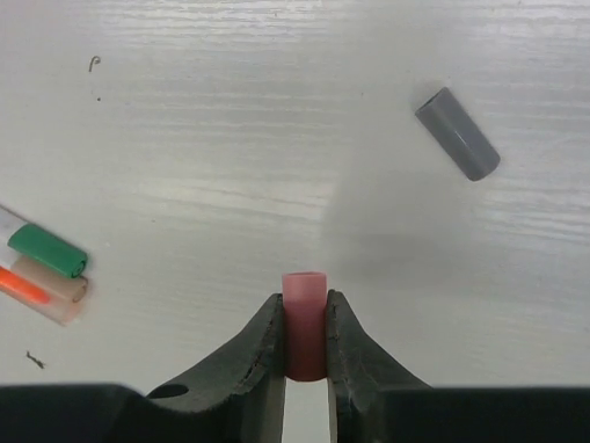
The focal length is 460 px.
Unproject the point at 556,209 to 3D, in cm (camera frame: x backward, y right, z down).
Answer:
(-15.4, 9.1, -0.4)

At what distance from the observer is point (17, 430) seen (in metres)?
0.033

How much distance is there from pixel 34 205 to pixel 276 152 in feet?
0.376

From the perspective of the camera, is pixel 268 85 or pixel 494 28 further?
pixel 268 85

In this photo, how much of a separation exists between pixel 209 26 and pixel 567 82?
0.120 metres

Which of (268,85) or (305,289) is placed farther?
(268,85)

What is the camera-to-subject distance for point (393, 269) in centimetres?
17.6

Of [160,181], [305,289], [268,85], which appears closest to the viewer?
[305,289]

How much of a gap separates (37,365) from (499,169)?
24.2 centimetres

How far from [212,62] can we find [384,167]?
7.1cm

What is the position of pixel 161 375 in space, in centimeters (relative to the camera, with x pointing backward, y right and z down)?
(-22.5, -6.5, 7.5)

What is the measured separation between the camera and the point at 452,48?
146 millimetres

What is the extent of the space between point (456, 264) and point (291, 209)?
0.066m

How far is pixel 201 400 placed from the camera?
0.215 ft

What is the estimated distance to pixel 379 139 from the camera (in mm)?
161

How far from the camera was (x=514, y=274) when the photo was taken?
0.165 m

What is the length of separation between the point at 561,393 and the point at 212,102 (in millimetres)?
158

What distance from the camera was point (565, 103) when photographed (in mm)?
143

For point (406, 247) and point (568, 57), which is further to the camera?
point (406, 247)

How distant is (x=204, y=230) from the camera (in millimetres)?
191

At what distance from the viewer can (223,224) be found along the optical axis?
18.8 cm

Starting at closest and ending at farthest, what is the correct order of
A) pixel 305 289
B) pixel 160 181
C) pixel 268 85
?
pixel 305 289 → pixel 268 85 → pixel 160 181

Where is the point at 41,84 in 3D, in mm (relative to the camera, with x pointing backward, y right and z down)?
(-186, -99, -53)
